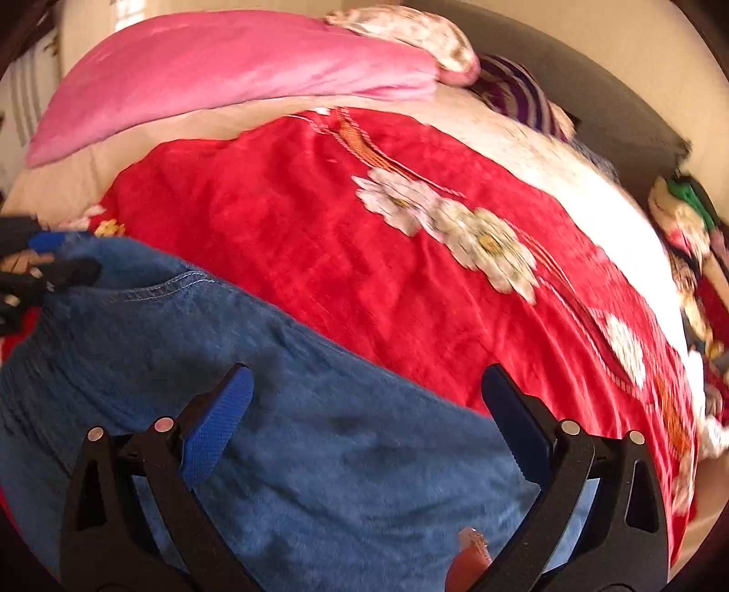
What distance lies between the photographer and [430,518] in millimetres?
101

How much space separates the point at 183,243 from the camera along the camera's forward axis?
17.0cm

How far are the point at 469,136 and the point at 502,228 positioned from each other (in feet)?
1.21

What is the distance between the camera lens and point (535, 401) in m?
0.07

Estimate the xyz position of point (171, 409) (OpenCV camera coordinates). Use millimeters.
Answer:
(-88, 54, 97)

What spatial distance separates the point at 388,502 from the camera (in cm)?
10.3

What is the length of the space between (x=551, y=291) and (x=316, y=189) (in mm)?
246

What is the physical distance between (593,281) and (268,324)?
1.232 ft

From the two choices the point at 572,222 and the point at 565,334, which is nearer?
the point at 565,334

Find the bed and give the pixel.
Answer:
[524,150]

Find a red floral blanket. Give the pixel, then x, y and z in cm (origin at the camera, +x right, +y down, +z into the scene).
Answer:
[365,282], at (0.0, -0.5, 18.4)

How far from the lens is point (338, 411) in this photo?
0.12 m

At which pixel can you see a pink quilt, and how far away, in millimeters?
(228, 73), 348 millimeters

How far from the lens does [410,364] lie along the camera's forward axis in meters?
0.16

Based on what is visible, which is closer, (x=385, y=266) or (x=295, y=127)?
(x=385, y=266)

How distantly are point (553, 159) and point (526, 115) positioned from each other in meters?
0.40

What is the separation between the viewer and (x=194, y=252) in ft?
0.55

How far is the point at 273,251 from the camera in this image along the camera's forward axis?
7.02 inches

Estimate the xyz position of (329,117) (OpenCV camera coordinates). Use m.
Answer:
(-0.052, -0.257, 0.358)

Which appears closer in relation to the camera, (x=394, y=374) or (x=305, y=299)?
(x=394, y=374)
